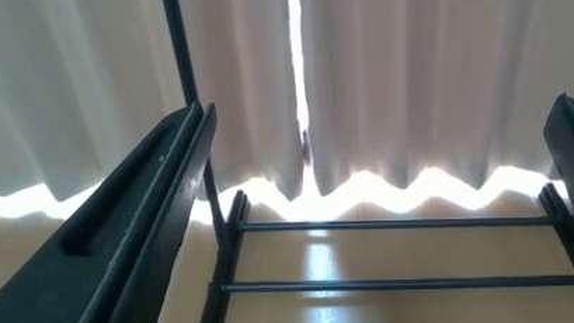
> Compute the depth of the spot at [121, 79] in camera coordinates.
100.6 cm.
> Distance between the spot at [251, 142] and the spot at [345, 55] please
Around 32.2 cm.
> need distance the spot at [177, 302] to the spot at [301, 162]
Straight line: 39.0 cm.
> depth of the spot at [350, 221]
Roughly 107.4 cm.
